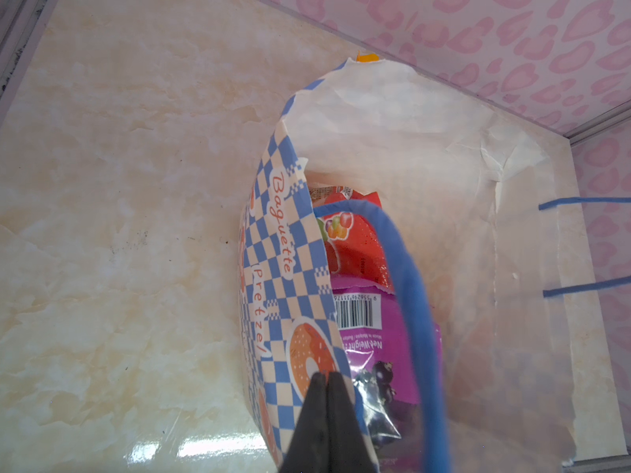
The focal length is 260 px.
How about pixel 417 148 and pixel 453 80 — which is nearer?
pixel 417 148

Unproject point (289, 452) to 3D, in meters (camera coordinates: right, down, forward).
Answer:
(-0.006, 0.047, 0.061)

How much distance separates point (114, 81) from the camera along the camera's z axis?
372 millimetres

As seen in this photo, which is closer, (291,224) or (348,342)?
(291,224)

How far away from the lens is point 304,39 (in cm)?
49.2

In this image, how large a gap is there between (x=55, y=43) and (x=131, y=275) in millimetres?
308

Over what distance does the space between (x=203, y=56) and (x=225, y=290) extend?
0.342 meters

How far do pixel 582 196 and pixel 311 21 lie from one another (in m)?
0.828

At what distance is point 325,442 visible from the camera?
0.066 m

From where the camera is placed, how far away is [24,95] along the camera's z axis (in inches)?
13.21

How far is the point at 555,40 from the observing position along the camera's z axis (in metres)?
0.513

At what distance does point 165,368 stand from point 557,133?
1.048 meters

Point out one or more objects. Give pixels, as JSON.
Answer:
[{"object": "blue cord handle", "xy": [406, 287]}]

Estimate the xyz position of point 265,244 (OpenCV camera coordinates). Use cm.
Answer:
(-2.6, 0.4, 14.0)

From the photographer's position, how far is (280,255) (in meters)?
0.127

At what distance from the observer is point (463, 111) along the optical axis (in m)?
0.188

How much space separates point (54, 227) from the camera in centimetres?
31.5

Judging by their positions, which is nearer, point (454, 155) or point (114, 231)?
point (454, 155)
